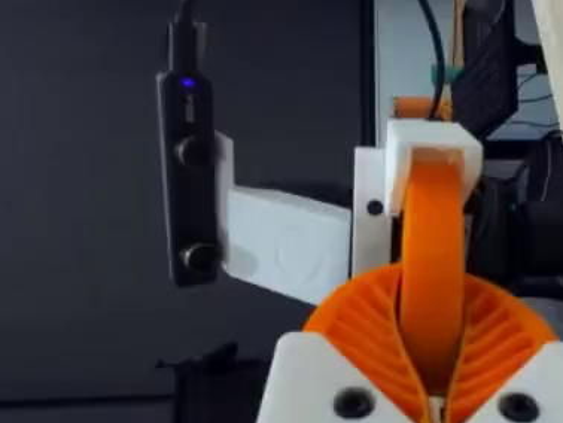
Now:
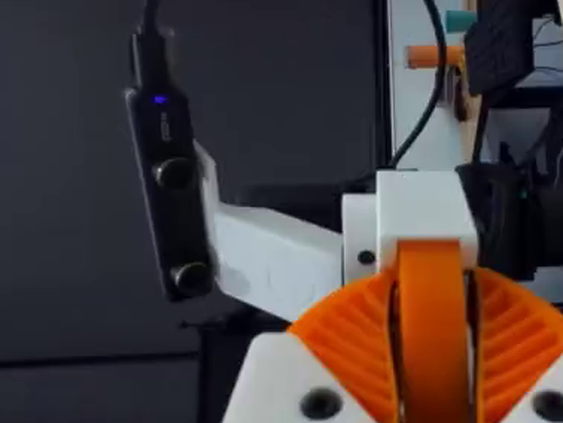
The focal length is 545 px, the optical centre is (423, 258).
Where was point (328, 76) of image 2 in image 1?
[316, 123]
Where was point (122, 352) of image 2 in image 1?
[94, 393]
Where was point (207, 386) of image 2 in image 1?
out of view
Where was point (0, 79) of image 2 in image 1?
out of view
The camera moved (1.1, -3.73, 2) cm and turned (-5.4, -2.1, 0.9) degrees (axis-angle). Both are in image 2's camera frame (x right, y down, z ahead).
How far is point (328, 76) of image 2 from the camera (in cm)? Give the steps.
In image 1: (316, 123)
Lens distortion: small
Corrected for the turn = (316, 123) rotated by (5.4, 2.1, -0.9) degrees = (331, 70)
Parallax in y = 70 - 76 = -6 px, too small to triangulate
Depth: about 258.4 cm
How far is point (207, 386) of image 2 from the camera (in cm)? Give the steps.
In image 1: out of view, so can't triangulate
Depth: about 211.9 cm
